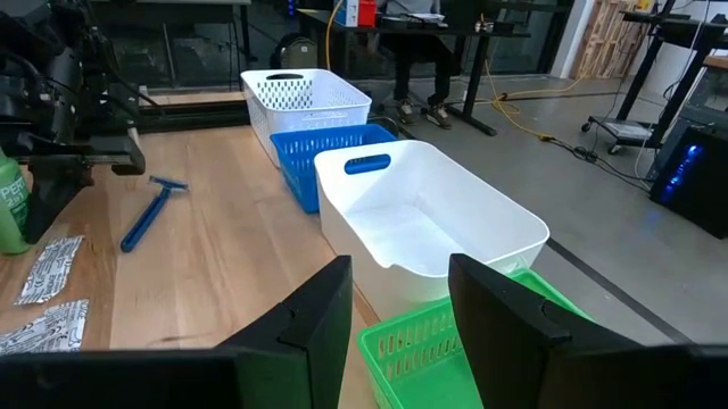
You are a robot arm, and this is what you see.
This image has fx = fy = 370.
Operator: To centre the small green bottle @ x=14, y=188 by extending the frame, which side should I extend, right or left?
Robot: left
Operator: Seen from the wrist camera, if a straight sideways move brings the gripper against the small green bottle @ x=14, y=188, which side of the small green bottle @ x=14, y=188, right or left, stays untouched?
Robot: left
